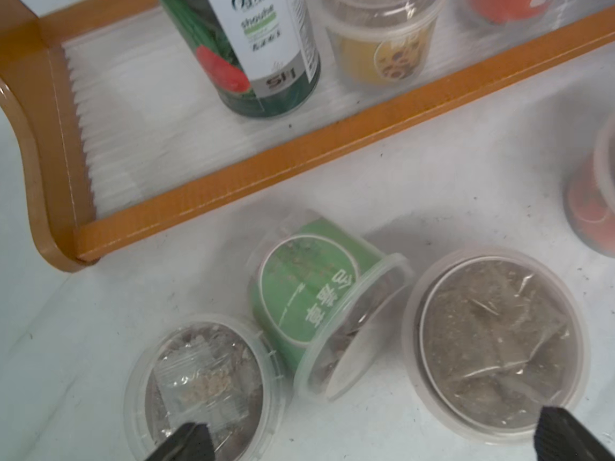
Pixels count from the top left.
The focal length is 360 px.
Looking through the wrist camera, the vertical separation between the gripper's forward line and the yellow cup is 9.9 cm up.
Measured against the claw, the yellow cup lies right.
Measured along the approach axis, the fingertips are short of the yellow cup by 14.4 cm.
